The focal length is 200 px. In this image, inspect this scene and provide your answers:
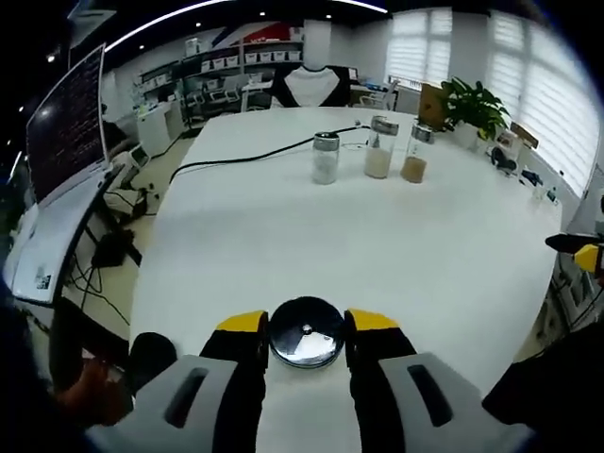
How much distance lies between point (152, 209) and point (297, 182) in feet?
6.04

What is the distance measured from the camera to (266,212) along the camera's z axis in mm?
307

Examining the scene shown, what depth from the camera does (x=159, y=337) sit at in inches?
5.53

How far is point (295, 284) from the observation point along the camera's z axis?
220 mm

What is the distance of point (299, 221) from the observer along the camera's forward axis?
29.4 cm

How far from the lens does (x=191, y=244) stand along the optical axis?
0.831 feet

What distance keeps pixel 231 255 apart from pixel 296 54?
4.96 m

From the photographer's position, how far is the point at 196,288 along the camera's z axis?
206 mm

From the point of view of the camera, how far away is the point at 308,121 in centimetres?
70.0

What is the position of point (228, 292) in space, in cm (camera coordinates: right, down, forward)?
(-9.2, 7.7, 20.7)

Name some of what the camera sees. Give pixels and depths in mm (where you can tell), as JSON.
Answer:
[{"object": "round white table", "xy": [283, 236], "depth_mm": 272}, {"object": "shiny round-capped seasoning bottle", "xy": [305, 331], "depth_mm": 101}, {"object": "black cable", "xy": [245, 159]}]

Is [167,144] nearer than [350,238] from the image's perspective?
No

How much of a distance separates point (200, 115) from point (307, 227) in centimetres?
456.5

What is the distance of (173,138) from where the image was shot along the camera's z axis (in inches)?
105.33

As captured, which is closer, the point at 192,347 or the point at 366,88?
the point at 192,347

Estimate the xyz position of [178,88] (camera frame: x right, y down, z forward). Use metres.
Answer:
(-2.150, -2.269, 2.162)

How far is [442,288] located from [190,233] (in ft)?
1.22

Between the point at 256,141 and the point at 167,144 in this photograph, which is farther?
the point at 167,144
